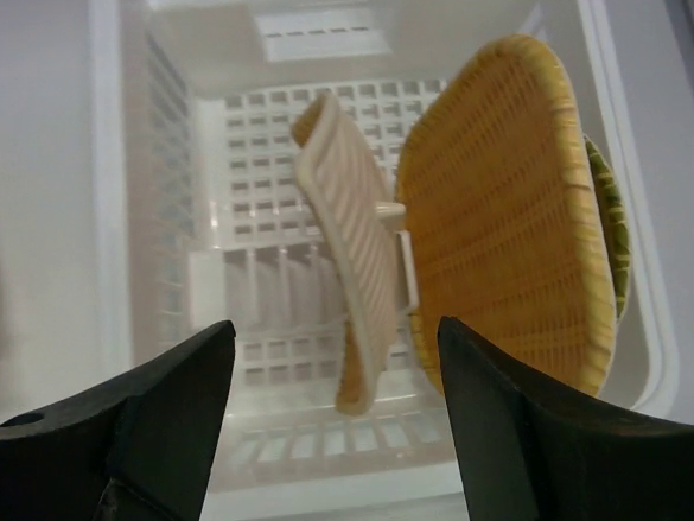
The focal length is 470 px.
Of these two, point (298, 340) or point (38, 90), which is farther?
point (38, 90)

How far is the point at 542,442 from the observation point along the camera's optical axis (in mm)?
68

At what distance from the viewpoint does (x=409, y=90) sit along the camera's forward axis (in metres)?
0.42

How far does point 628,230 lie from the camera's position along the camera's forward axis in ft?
0.72

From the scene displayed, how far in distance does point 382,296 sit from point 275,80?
26.4 centimetres

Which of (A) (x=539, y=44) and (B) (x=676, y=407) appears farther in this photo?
(B) (x=676, y=407)

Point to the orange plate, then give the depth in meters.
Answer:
(504,245), 0.265 meters

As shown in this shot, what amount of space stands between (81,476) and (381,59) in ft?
1.30

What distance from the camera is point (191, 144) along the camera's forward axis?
15.27 inches

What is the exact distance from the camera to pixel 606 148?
27.6 centimetres

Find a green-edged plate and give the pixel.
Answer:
(611, 232)

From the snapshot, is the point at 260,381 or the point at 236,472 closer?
the point at 236,472

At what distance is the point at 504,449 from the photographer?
85mm

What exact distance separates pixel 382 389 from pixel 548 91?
258 millimetres

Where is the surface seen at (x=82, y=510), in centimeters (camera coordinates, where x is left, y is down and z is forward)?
(3.8, 3.6, 6.6)

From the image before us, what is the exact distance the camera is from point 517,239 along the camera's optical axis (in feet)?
0.82

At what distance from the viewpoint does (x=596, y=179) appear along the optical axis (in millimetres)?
231

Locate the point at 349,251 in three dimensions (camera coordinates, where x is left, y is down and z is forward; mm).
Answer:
(-1, -4, 188)

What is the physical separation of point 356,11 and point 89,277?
330 mm
